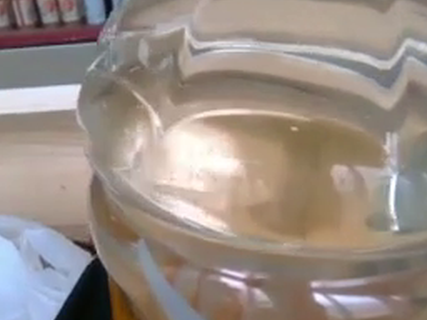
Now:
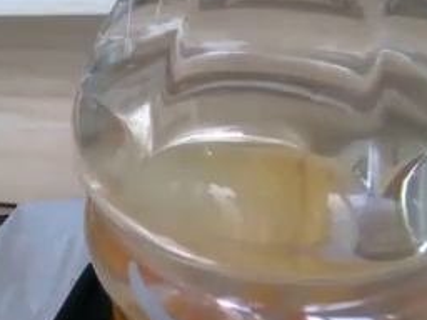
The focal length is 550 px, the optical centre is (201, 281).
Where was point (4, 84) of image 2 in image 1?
out of view
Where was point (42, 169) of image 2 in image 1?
out of view
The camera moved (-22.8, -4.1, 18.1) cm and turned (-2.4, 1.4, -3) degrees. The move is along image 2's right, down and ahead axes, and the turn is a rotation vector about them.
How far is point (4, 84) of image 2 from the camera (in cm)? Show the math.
Same point in image 1: out of view, so can't triangulate
Depth ≈ 34.9 cm
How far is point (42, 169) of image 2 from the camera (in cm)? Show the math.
Same point in image 1: out of view, so can't triangulate
Depth ≈ 38.5 cm
